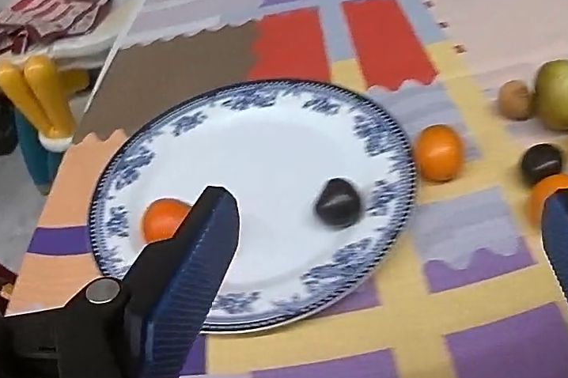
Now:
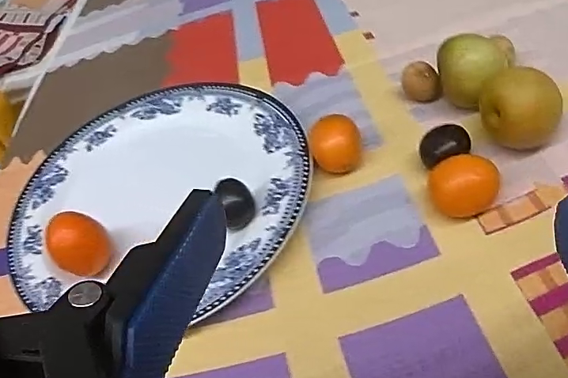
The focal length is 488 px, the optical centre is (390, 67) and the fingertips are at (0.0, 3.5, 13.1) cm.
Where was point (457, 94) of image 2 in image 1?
[553, 116]
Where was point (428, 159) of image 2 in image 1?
[529, 175]
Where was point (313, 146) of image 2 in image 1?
[420, 153]
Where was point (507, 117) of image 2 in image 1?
out of view
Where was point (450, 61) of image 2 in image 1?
[550, 85]
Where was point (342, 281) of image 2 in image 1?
[446, 283]
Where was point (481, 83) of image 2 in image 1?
out of view
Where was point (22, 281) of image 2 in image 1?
[107, 263]
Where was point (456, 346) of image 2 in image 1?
[553, 348]
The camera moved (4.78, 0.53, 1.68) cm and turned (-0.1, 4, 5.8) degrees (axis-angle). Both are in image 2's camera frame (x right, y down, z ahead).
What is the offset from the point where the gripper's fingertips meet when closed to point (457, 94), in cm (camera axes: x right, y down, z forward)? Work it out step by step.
Match in image 1: (553, 116)
Lens distortion: too large to triangulate
Depth ≈ 30.0 cm
Right of the camera = (x - centre x) × depth / focal length = (457 - 390) × 30.0 / 488 = 4.1 cm
Down from the camera = (y - centre y) × depth / focal length = (94 - 67) × 30.0 / 488 = 1.7 cm
From the fingertips = (right, down, depth) - fingertips = (4.1, 1.7, 30.0) - (0.0, 3.5, 13.1) = (4.1, -1.8, 16.9) cm
Would the fingertips close on that exact spot? no
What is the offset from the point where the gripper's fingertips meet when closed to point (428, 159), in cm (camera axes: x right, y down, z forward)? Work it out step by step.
Match in image 1: (529, 175)
Lens distortion: too large to triangulate
Depth ≈ 26.4 cm
Right of the camera = (x - centre x) × depth / focal length = (428 - 390) × 26.4 / 488 = 2.1 cm
Down from the camera = (y - centre y) × depth / focal length = (159 - 67) × 26.4 / 488 = 5.0 cm
From the fingertips = (right, down, depth) - fingertips = (2.1, 5.0, 26.4) - (0.0, 3.5, 13.1) = (2.1, 1.5, 13.3) cm
Would the fingertips close on that exact spot? no
